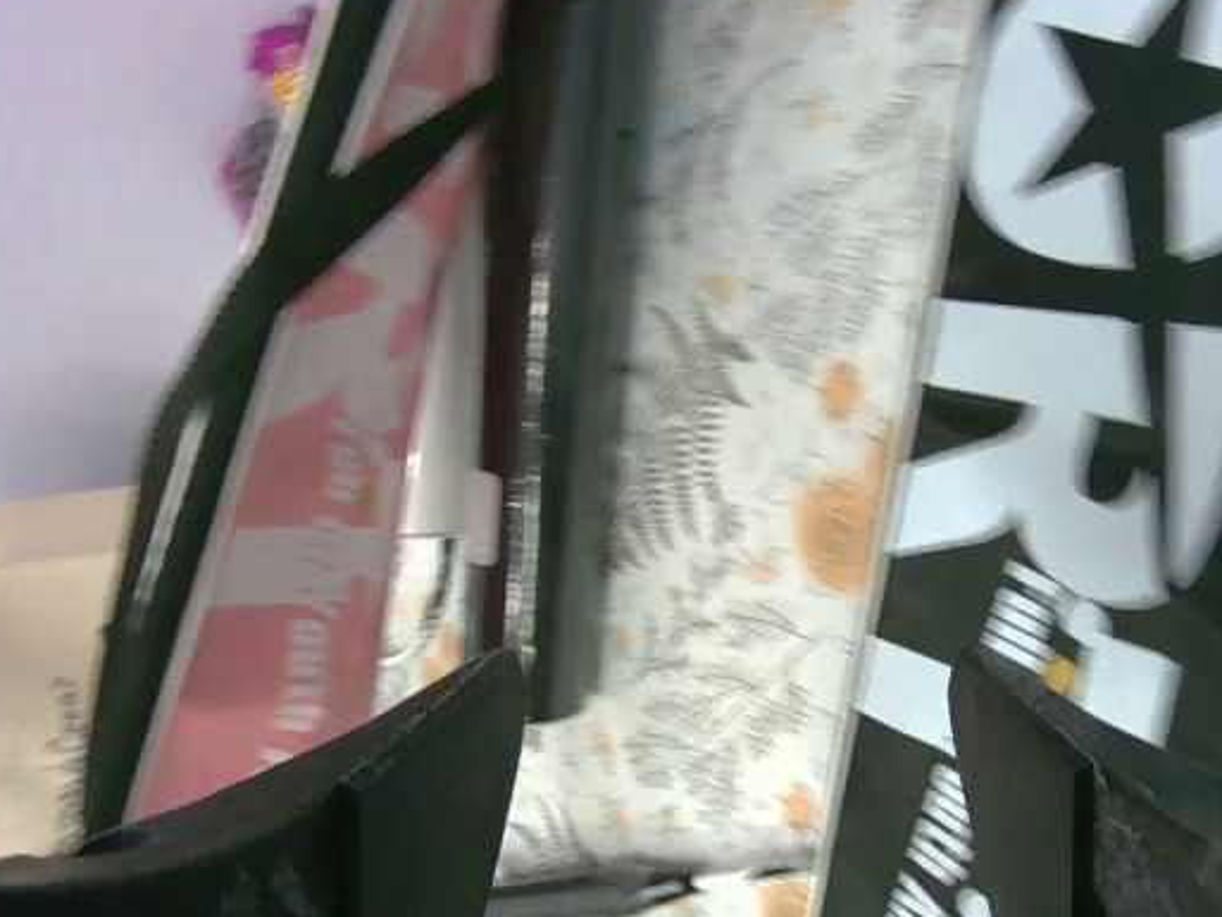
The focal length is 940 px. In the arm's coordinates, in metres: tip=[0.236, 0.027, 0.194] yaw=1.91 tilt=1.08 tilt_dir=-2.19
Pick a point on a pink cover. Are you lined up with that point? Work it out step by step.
Pink cover: at (289, 601)
Where the gripper would land if lowered straight down: (1159, 595)
Error right in the image ≈ -0.224 m
Error up in the image ≈ -0.006 m
Image right, in the arm's axes = (cos(yaw), sin(yaw)) = (cos(1.91), sin(1.91)) = (-0.333, 0.943)
Image up, in the arm's axes = (-sin(yaw), cos(yaw)) = (-0.943, -0.333)
Move = error right × image right + error up × image up = -0.224 × (-0.333, 0.943) + (-0.006) × (-0.943, -0.333) = (0.080, -0.209) m
Target = tip + move = (0.236, 0.027) + (0.080, -0.209) = (0.316, -0.182) m
Distance to move = √(0.080² + (-0.209)²) = 0.224 m
Lined up (within 0.02 m)? 0.224 ≥ 0.02, so no
